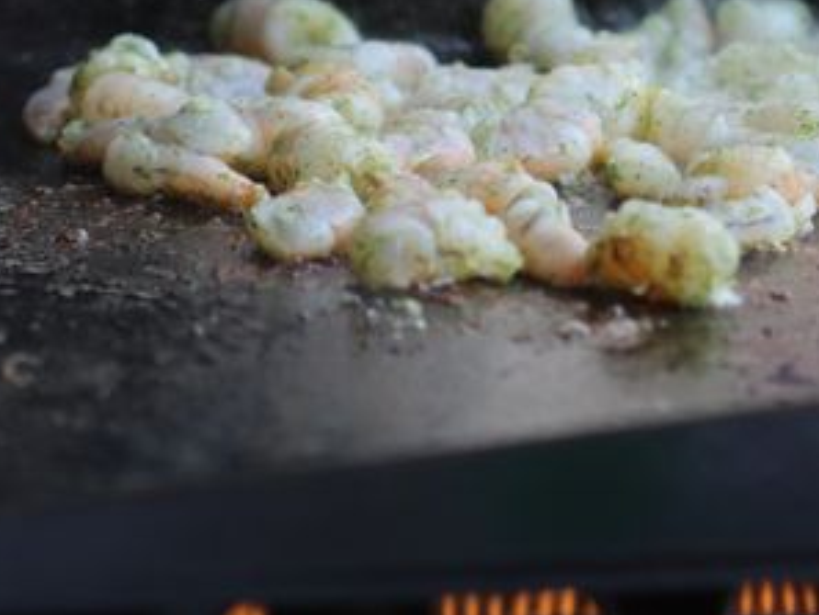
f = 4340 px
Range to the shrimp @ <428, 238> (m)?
1.22 metres

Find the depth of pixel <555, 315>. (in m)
1.21 metres

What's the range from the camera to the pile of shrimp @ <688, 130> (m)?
1.32 metres

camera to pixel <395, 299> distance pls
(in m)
1.22 metres

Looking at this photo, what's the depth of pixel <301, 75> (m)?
1.36 metres

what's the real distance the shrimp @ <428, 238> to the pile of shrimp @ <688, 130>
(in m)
0.13 metres

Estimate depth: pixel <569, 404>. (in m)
1.16 metres

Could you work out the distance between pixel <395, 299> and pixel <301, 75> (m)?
0.16 metres

